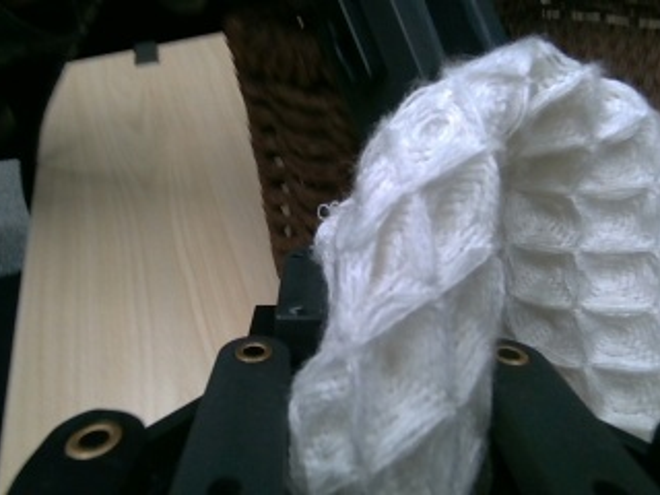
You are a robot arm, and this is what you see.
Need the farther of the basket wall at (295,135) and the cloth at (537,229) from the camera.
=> the basket wall
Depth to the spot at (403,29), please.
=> 9.0cm
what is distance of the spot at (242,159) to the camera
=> 28.8cm
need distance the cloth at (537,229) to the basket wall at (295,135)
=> 7.8cm
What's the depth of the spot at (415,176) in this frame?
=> 6.3cm
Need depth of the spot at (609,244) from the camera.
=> 9.0cm
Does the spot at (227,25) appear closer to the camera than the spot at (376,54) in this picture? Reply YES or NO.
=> NO
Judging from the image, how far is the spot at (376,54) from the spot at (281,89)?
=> 4.3cm
